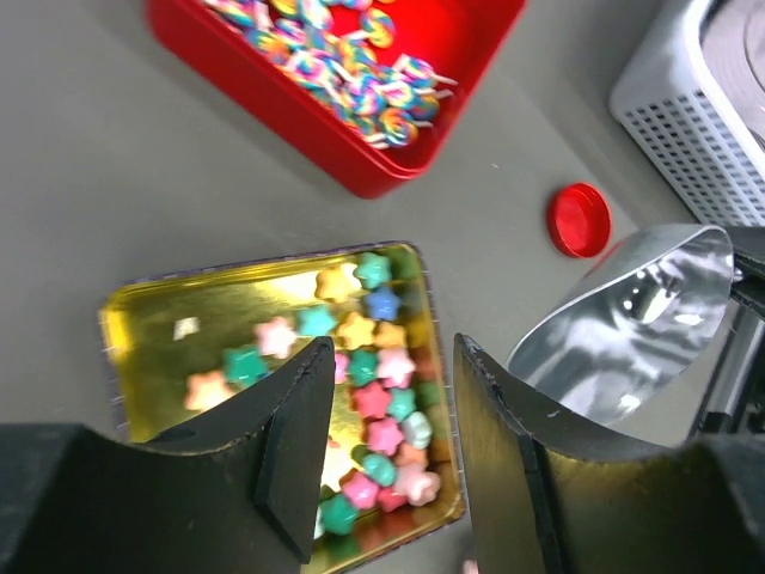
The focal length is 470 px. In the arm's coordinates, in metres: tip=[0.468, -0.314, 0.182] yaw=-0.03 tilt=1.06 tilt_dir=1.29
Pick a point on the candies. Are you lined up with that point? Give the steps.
Candies: at (385, 397)
Spot straight below the gripper: (289, 349)
Gap right in the image ≈ 0.058 m
Gap up in the image ≈ -0.030 m
Image right, in the arm's axes = (cos(yaw), sin(yaw)) = (cos(-0.03), sin(-0.03)) = (1.000, -0.030)
Image up, in the arm's axes = (-sin(yaw), cos(yaw)) = (0.030, 1.000)
Move = gap right × image right + gap up × image up = 0.058 × (1.000, -0.030) + (-0.030) × (0.030, 1.000) = (0.057, -0.032) m
New position = tip + move = (0.468, -0.314) + (0.057, -0.032) = (0.525, -0.346) m
Distance to move = √(0.057² + (-0.032)²) = 0.065 m
Lined up (within 0.02 m)? 0.065 ≥ 0.02, so no
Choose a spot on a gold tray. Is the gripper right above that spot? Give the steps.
Gold tray: at (150, 359)
Spot straight below the gripper: (289, 349)
Gap right in the image ≈ -0.079 m
Gap up in the image ≈ -0.005 m
Image right, in the arm's axes = (cos(yaw), sin(yaw)) = (cos(-0.03), sin(-0.03)) = (1.000, -0.030)
Image up, in the arm's axes = (-sin(yaw), cos(yaw)) = (0.030, 1.000)
Move = gap right × image right + gap up × image up = -0.079 × (1.000, -0.030) + (-0.005) × (0.030, 1.000) = (-0.079, -0.003) m
New position = tip + move = (0.468, -0.314) + (-0.079, -0.003) = (0.389, -0.317) m
Distance to move = √((-0.079)² + (-0.003)²) = 0.079 m
Lined up (within 0.02 m)? 0.079 ≥ 0.02, so no
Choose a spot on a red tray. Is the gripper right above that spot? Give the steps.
Red tray: at (299, 120)
Spot straight below the gripper: (289, 349)
Gap right in the image ≈ -0.007 m (as if seen from straight overhead; perspective puts the point's pixel right of the landing spot)
Gap up in the image ≈ 0.132 m
Image right, in the arm's axes = (cos(yaw), sin(yaw)) = (cos(-0.03), sin(-0.03)) = (1.000, -0.030)
Image up, in the arm's axes = (-sin(yaw), cos(yaw)) = (0.030, 1.000)
Move = gap right × image right + gap up × image up = -0.007 × (1.000, -0.030) + 0.132 × (0.030, 1.000) = (-0.003, 0.132) m
New position = tip + move = (0.468, -0.314) + (-0.003, 0.132) = (0.465, -0.182) m
Distance to move = √((-0.003)² + 0.132²) = 0.132 m
Lined up (within 0.02 m)? 0.132 ≥ 0.02, so no
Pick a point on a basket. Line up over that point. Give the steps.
Basket: at (669, 108)
Spot straight below the gripper: (289, 349)
Gap right in the image ≈ 0.290 m
Gap up in the image ≈ 0.195 m
Image right, in the arm's axes = (cos(yaw), sin(yaw)) = (cos(-0.03), sin(-0.03)) = (1.000, -0.030)
Image up, in the arm's axes = (-sin(yaw), cos(yaw)) = (0.030, 1.000)
Move = gap right × image right + gap up × image up = 0.290 × (1.000, -0.030) + 0.195 × (0.030, 1.000) = (0.296, 0.186) m
New position = tip + move = (0.468, -0.314) + (0.296, 0.186) = (0.764, -0.128) m
Distance to move = √(0.296² + 0.186²) = 0.350 m
Already lined up (within 0.02 m)? 0.350 ≥ 0.02, so no
